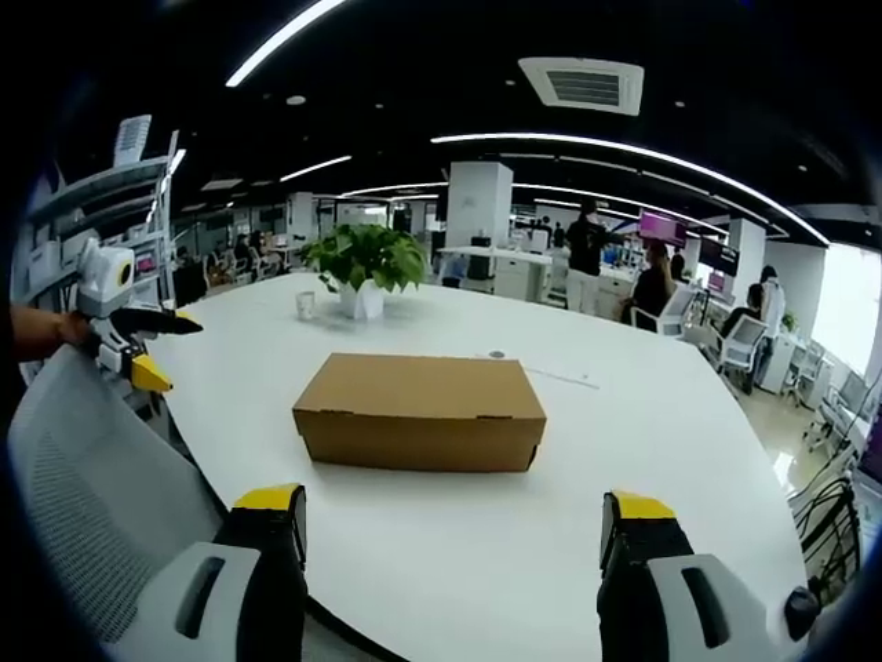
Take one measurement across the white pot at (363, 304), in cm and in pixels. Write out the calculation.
Physical size ≈ 12.7 cm
Edges: (342, 304), (382, 297)
Apparent size = √((382 − 342)² + (304 − 297)²) = 41 px
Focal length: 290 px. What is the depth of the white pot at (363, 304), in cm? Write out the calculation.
Distance = focal length × physical size ÷ apparent size = 290 × 12.7 ÷ 41 = 89.8 cm
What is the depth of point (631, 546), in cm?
6.0
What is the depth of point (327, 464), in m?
0.341
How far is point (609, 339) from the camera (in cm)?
82.9
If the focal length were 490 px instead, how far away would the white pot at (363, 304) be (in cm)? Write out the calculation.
Distance = focal length × physical size ÷ apparent size = 490 × 12.7 ÷ 41 = 151.8 cm
